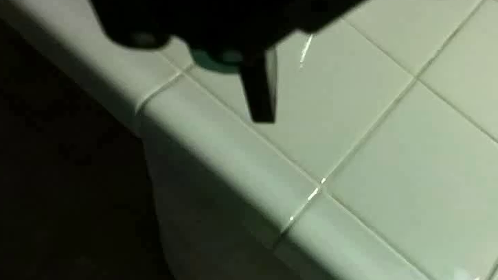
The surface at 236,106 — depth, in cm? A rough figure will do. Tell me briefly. In camera coordinates, the surface at 236,106 has a depth of 32cm.
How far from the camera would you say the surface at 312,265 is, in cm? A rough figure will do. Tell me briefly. From the lens, the surface at 312,265 is about 29cm away.
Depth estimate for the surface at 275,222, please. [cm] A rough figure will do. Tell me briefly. Seen from the camera, the surface at 275,222 lies at a depth of 29cm.
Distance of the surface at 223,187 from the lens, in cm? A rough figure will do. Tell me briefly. The camera is separated from the surface at 223,187 by 31cm.
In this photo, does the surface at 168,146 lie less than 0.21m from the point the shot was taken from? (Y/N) N
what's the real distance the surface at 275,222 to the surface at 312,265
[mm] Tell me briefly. Measured point to point, the surface at 275,222 and the surface at 312,265 are 34mm apart.
